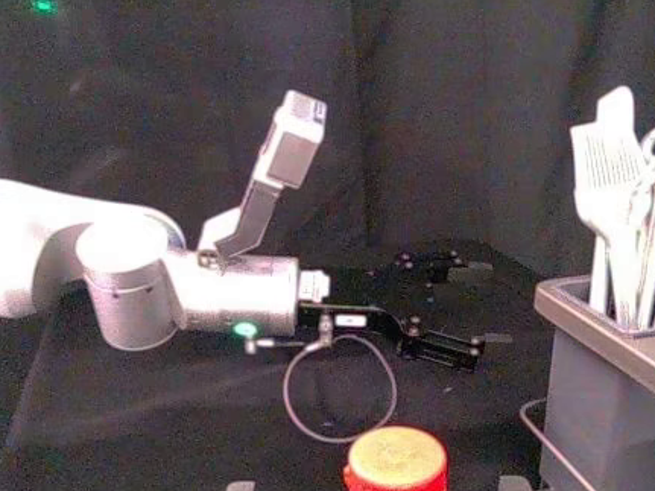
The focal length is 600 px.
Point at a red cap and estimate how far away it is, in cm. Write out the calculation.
Pixel: (395, 462)
Edge pixels: (348, 487), (446, 487)
Span in the image = 446 - 348 = 98 px
True span ≈ 2.7 cm
Depth = focal length * true span / span in the image = 600 * 2.7 / 98 = 16.5 cm
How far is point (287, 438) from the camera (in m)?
0.461
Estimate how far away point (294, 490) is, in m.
0.410
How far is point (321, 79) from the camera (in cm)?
76.6
